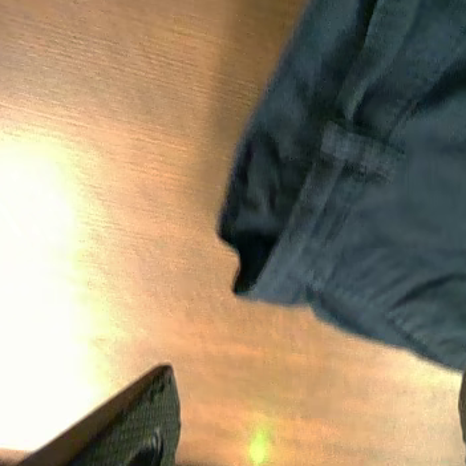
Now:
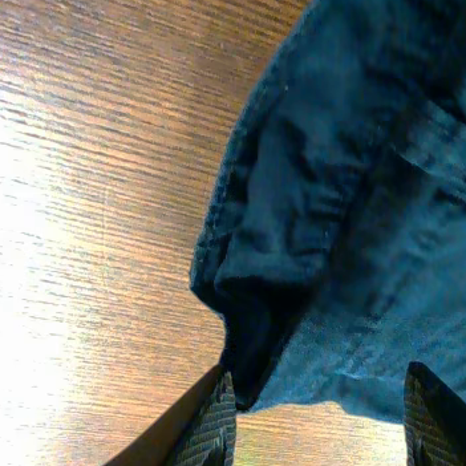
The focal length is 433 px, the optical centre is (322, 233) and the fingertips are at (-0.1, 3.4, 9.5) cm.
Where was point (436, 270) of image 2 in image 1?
[358, 217]
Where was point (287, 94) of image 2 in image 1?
[265, 122]
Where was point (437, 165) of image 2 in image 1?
[338, 153]
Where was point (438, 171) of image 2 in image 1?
[341, 157]
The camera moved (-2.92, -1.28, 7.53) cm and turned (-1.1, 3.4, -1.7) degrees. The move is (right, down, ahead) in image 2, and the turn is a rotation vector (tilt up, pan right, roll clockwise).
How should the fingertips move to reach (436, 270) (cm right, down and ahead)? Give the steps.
Match in image 1: (358, 217)
Lens distortion: small
Without the rotation = (358, 217) rotated by (1.1, -3.4, 1.7) degrees = (333, 209)
Disparity in x = 333 − 436 = -103 px
Pixels from centre = 333 − 322 = 11 px
Depth = (focal length × move right − pixels from centre × move ahead) / disparity = (433 × (-2.92) − 11 × 7.53) / (-103) = (-1264.36 − 82.83) / (-103) = -1347.19 / (-103) = 13.1 cm
Right of the camera = (x − centre x) × depth / focal length = (436 − 322) × 13.1 / 433 = 3.4 cm
Down from the camera = (y − centre y) × depth / focal length = (270 − 233) × 13.1 / 433 = 1.1 cm
From the fingertips = (right, down, depth) − fingertips = (3.4, 1.1, 13.1) − (-0.1, 3.4, 9.5) = (3.5, -2.3, 3.6) cm
Between the fingers? no
